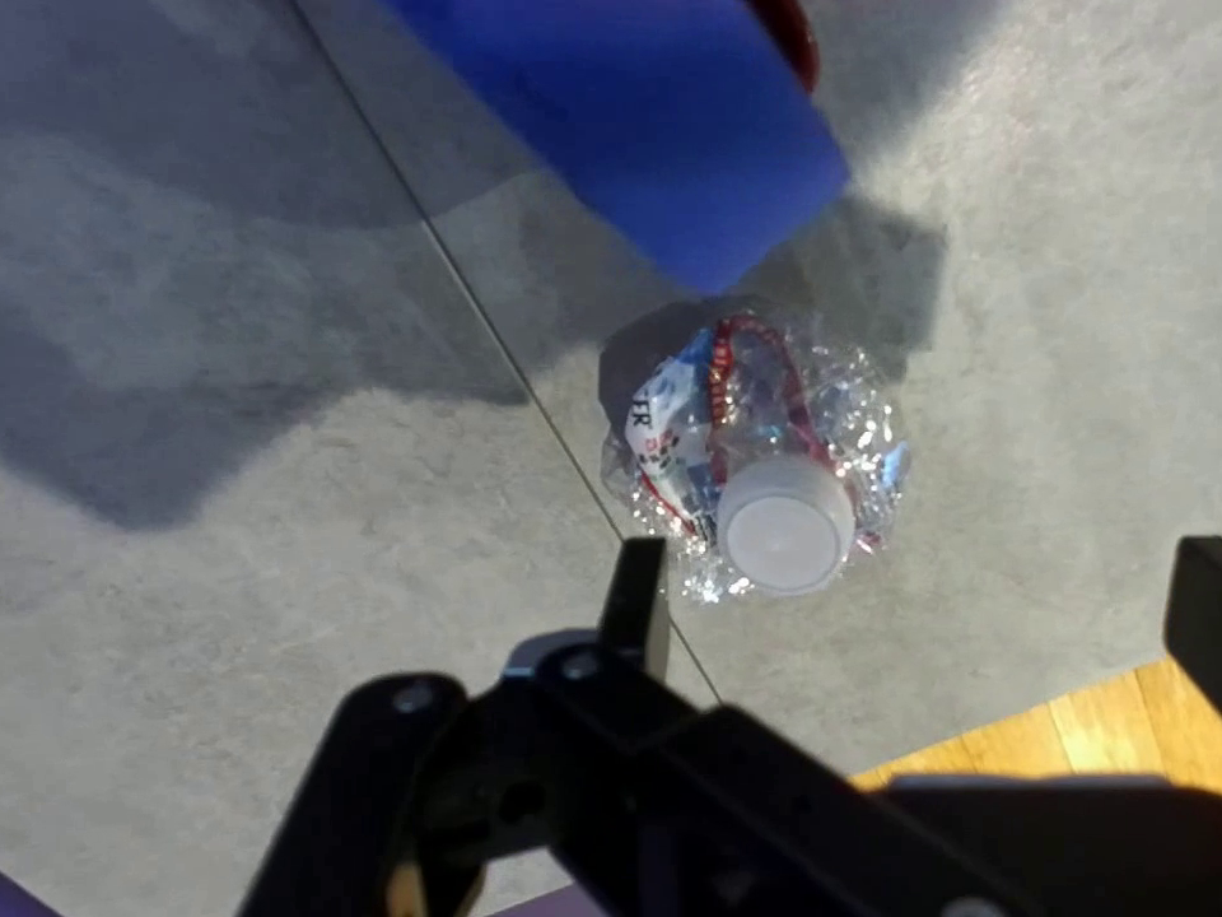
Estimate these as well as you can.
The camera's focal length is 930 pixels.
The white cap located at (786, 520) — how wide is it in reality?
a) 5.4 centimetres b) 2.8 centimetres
b)
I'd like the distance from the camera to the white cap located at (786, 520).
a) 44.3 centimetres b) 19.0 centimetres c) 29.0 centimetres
b)
